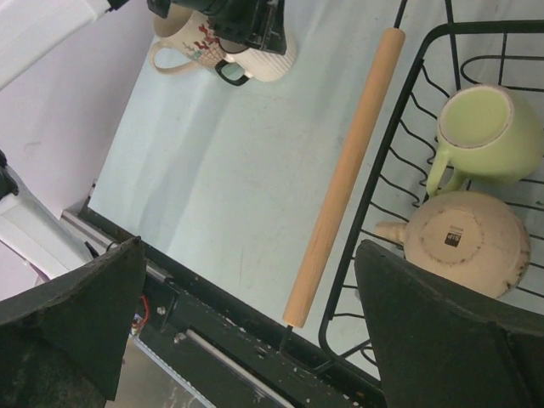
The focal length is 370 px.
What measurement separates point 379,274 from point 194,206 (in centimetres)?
52.7

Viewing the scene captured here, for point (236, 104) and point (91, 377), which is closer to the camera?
point (91, 377)

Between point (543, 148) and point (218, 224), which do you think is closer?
point (543, 148)

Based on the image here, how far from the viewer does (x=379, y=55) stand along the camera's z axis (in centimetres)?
29.4

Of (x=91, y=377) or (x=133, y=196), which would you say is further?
(x=133, y=196)

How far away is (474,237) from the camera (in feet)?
1.001

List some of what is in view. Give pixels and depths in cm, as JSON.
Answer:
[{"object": "yellow-green cup", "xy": [489, 127], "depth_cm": 30.7}, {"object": "dish rack", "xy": [518, 24], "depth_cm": 29.4}, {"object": "upturned tan cup", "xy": [467, 242], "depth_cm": 30.7}]

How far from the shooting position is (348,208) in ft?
1.603

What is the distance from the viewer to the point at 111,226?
2.376ft

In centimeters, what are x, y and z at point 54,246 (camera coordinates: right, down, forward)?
(-27.1, 5.4, 44.1)

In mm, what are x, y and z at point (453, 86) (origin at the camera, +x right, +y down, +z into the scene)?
(220, -143, 455)

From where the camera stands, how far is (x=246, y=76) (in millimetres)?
583

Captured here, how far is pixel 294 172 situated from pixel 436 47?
0.797 ft

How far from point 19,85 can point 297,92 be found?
0.531m

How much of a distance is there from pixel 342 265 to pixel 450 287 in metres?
0.229

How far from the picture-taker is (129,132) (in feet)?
2.466

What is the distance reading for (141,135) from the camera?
730 mm

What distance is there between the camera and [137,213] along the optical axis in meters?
0.690
